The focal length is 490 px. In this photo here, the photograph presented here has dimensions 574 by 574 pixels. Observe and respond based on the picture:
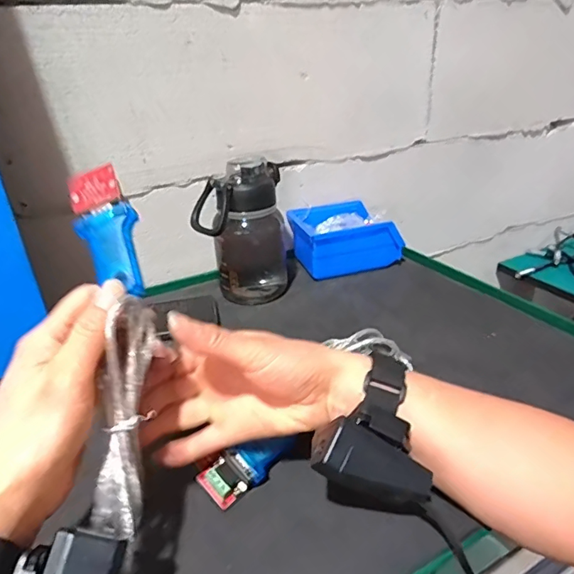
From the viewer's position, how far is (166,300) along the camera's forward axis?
62.6cm

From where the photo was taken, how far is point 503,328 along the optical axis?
53.8 cm

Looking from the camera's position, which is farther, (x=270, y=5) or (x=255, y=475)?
(x=270, y=5)

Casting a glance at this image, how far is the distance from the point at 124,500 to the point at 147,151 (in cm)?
43.9

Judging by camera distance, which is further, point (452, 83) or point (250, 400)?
point (452, 83)

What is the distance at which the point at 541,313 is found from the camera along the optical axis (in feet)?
1.790

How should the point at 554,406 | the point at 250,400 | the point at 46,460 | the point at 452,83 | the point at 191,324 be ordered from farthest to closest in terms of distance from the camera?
the point at 452,83
the point at 554,406
the point at 250,400
the point at 191,324
the point at 46,460

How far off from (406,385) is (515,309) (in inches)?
11.96

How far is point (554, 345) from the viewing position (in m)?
0.511

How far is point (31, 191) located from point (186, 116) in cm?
20.0

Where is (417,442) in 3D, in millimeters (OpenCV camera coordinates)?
(84, 101, 316)

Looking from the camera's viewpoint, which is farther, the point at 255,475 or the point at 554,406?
the point at 554,406

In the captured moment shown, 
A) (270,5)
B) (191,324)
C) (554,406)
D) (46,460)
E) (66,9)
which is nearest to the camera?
(46,460)

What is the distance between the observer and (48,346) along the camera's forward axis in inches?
10.35

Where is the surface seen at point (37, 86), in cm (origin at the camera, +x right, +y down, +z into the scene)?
(-26.4, -21.2, 51.6)

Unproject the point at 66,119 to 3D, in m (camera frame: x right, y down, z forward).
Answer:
(-0.243, -0.185, 0.538)

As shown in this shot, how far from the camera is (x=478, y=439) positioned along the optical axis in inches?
12.05

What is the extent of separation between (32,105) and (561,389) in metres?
0.607

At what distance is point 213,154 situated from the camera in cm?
63.1

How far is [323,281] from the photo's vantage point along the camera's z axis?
2.166 ft

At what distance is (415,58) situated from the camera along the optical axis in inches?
28.79

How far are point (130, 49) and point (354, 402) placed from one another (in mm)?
462

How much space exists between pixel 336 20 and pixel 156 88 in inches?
10.31
